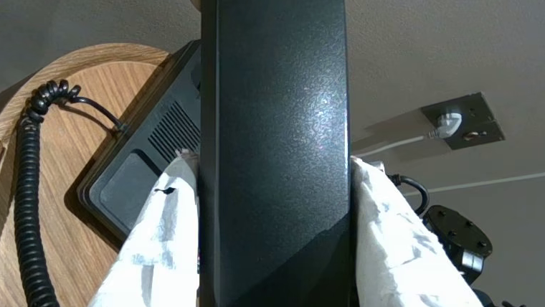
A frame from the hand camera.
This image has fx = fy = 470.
- the phone handset near (274,144) depth estimate: 10 cm
- proximity winner point (432,8) vs point (310,22): Point (310,22)
- estimated depth of point (324,183): 10 cm
- depth of point (13,1): 52 cm
- point (427,24) distance from lens: 60 cm
